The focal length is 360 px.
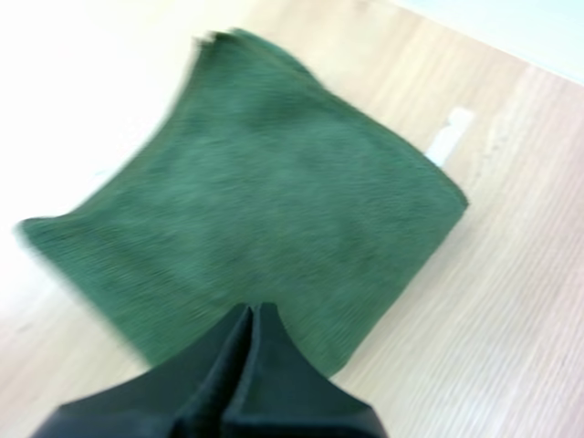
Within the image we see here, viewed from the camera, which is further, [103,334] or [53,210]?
[53,210]

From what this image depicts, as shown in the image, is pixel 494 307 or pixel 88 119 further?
pixel 88 119

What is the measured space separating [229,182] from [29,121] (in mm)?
184

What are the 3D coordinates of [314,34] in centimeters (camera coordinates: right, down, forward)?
(1.4, -14.6, 27.2)

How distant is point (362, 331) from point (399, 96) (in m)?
0.165

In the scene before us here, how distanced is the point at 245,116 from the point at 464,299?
7.18 inches

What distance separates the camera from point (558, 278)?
209 mm

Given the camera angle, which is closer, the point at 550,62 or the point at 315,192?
the point at 315,192

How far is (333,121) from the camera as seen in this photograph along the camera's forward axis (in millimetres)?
222

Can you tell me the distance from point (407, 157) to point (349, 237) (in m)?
0.057

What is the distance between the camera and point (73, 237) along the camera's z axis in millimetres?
198

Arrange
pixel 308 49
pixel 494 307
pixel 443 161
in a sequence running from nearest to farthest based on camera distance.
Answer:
pixel 494 307
pixel 443 161
pixel 308 49

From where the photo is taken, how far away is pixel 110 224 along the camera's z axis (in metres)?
0.206

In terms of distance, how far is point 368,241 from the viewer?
0.194 m

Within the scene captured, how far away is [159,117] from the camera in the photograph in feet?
0.870

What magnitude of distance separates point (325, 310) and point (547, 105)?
8.12 inches

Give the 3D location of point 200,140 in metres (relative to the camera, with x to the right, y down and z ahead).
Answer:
(-0.066, -0.056, 0.243)

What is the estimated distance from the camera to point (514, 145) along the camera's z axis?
23.3 cm

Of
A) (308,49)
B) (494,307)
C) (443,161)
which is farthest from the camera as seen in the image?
(308,49)

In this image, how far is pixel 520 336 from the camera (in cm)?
20.3

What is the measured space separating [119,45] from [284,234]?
220 millimetres

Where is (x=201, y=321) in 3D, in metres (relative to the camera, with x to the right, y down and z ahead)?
(-0.051, 0.054, 0.191)

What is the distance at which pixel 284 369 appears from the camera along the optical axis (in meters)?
0.071
